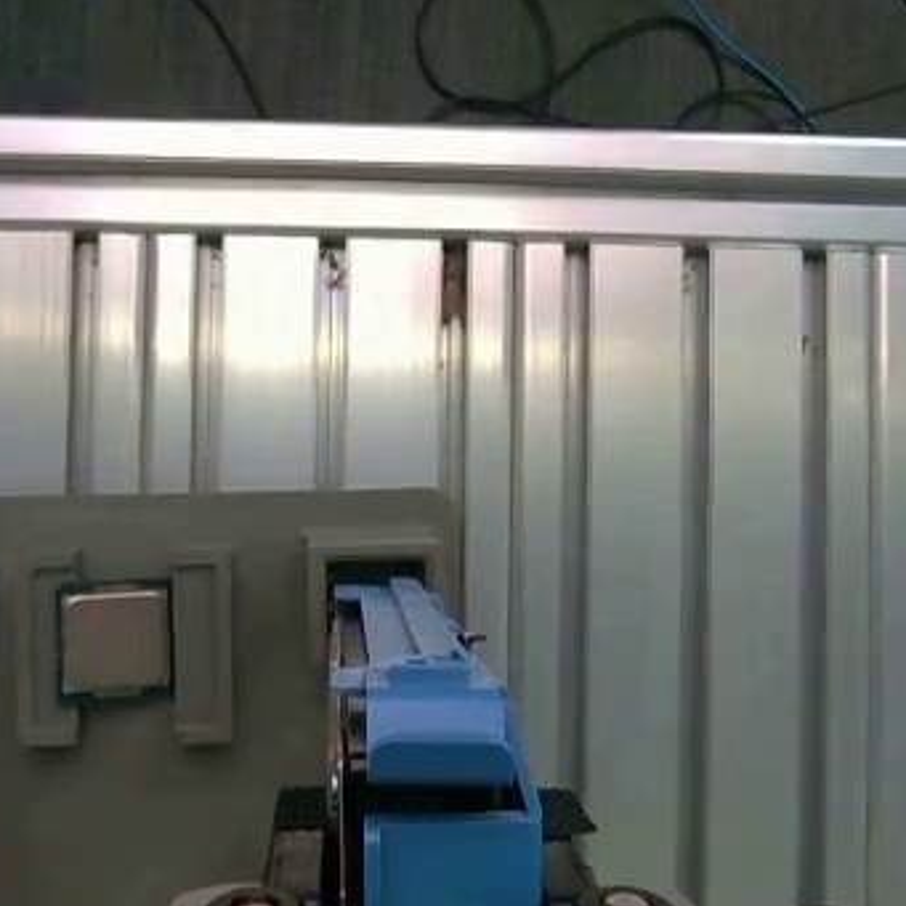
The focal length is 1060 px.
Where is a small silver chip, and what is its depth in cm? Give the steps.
Position in the image: (112, 633)
Endpoints: (59, 641), (168, 641)
Apparent size = 168 - 59 = 109 px
True size ≈ 3.2 cm
Distance = focal length * true size / apparent size = 1060 * 3.2 / 109 = 31.1 cm
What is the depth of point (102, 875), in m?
0.33
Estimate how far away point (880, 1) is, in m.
1.22
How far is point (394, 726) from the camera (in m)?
0.13
